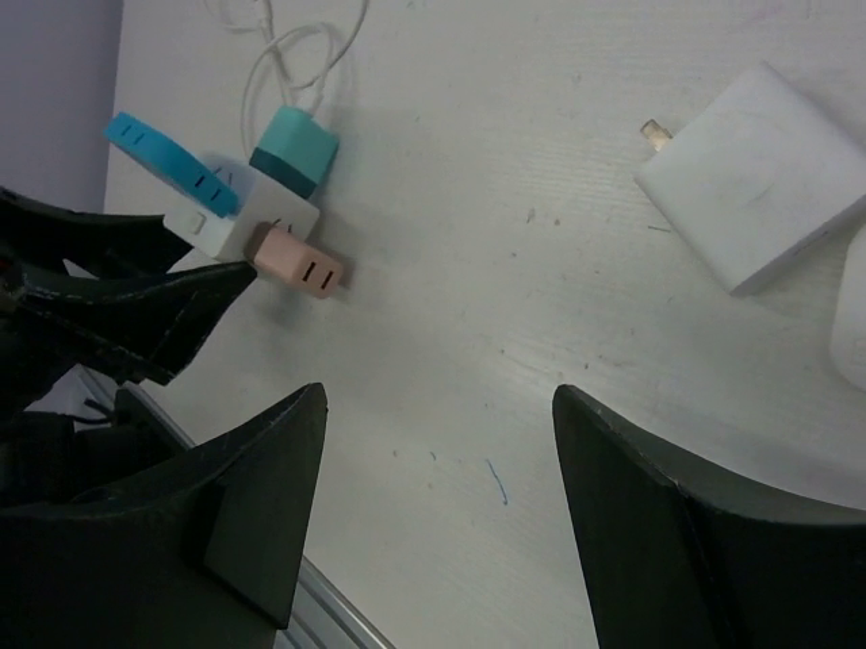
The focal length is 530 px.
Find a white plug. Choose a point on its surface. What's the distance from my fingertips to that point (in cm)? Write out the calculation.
Where the fingertips would meet: pixel (438, 397), depth ≈ 14.9 cm
White plug: pixel (762, 176), depth ≈ 16.6 cm
Forward = object depth - fingertip depth = 16.6 - 14.9 = 1.7 cm
Right of the fingertips ≈ 10.2 cm
Down from the fingertips ≈ -6.7 cm
Total distance = √(forward² + right² + down²) = √(1.7² + 10.2² + (-6.7)²) = 12.3 cm
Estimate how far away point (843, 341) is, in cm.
16.4
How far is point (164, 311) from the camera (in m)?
0.294
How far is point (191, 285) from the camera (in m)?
0.299
